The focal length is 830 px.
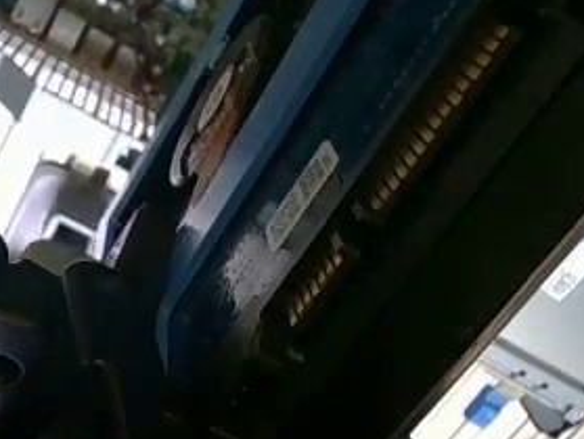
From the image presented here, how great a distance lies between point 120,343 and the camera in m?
0.100

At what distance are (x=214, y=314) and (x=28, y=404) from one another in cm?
2.7

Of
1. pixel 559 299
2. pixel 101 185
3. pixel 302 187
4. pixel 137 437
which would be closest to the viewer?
pixel 137 437

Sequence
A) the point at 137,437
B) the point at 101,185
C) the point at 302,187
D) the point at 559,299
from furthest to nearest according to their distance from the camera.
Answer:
the point at 101,185 > the point at 559,299 > the point at 302,187 > the point at 137,437

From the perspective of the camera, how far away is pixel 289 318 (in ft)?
0.321

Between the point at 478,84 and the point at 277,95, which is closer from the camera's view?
the point at 478,84

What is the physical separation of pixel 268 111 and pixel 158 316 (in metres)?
0.033

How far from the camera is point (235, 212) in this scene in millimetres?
117

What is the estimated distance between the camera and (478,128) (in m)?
0.088

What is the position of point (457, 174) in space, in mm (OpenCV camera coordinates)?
(17, -4, 89)

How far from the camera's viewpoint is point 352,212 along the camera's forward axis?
9.4cm

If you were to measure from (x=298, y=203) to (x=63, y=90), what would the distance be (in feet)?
0.812

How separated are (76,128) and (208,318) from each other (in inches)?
8.83

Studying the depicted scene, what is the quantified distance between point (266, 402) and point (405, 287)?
0.022 metres

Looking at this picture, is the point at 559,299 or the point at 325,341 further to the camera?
the point at 559,299

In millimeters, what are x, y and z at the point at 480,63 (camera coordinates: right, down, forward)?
(18, -15, 88)

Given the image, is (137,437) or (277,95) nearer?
(137,437)

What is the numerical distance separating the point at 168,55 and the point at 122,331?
372 mm

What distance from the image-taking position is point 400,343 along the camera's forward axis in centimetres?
9.5

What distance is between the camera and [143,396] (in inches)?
3.62

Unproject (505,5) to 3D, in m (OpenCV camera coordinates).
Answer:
(0.020, -0.021, 0.087)

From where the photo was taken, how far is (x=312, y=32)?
117mm

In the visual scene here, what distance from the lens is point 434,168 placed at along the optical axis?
91 millimetres
